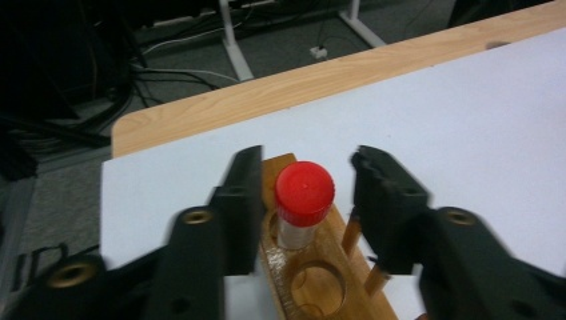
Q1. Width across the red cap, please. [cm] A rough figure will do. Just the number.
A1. 2

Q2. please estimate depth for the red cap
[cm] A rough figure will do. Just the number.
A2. 9

